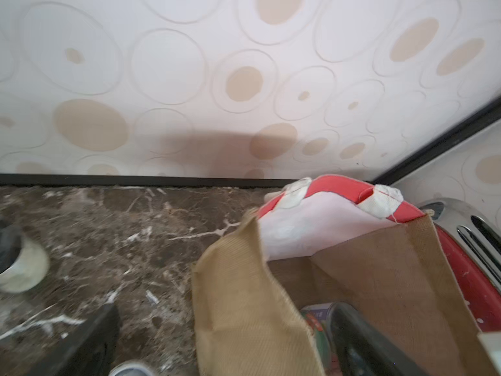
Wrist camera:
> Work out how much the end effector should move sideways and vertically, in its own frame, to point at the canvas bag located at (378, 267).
8.7 inches right; 5.6 inches down.
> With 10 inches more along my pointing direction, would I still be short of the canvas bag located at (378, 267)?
no
